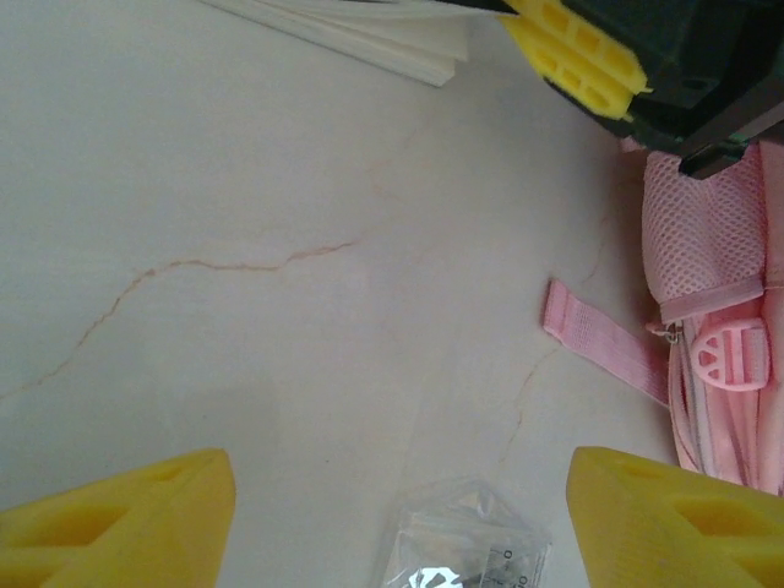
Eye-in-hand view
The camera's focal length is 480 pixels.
Picture a shutter sliding down over the image from the top. Which gets covered first: the pink strap buckle at 730,354 or the book at 414,39?
Options: the book | the pink strap buckle
the book
Would you need to subtract from the pink strap buckle at 730,354's x-coordinate to reach the centre's x?
Options: no | yes
yes
Of the book at 414,39 or the pink strap buckle at 730,354, which one would someone be wrong to call the one on the left in this photo?
Options: the book | the pink strap buckle
the pink strap buckle
If pixels are streamed from the bottom row upward, does the pink strap buckle at 730,354 arrive before the book at 414,39?
Options: yes | no
yes
To remove the part of the large pink fabric backpack at 712,232 from the shot by discarding one half, right or left, which half goes?
Options: right | left
right
